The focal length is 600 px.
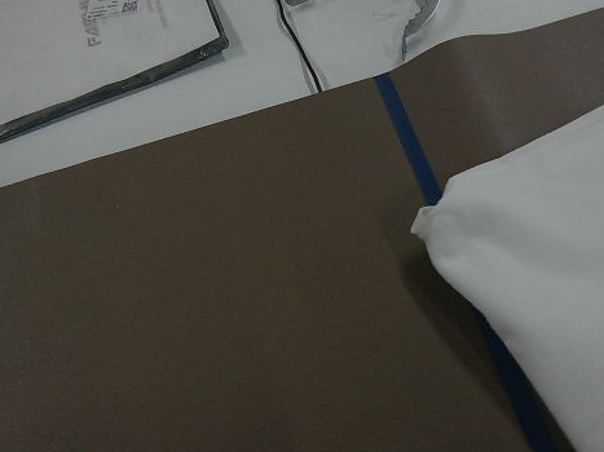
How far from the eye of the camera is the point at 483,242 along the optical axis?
0.299 meters

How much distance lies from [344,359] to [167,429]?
91mm

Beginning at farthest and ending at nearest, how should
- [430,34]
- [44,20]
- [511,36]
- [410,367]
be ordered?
[44,20] > [430,34] > [511,36] > [410,367]

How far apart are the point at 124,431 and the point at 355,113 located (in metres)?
0.219

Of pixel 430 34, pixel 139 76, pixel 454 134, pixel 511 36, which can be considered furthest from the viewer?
pixel 139 76

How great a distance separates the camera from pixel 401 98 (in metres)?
0.369

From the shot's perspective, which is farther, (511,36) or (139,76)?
(139,76)

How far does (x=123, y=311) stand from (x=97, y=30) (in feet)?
1.299

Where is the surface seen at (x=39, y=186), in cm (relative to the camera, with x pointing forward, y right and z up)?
(39.0, -16.7, 2.5)

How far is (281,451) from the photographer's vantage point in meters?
0.281

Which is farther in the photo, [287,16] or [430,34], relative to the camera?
[287,16]

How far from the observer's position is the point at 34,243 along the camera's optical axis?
0.368 meters

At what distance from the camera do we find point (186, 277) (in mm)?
336

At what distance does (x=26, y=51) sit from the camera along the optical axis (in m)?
0.623

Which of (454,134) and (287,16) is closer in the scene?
(454,134)

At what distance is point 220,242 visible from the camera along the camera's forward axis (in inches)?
13.51

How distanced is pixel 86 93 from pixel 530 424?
0.485 metres

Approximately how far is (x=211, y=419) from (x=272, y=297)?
0.217 ft

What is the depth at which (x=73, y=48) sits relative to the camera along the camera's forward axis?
24.09 inches

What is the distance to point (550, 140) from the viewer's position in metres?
0.327

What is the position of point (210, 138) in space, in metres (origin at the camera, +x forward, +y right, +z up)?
(0.383, -0.058, 0.056)

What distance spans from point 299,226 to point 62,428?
0.512 ft

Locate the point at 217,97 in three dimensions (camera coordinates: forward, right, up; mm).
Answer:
(547, -76, 117)
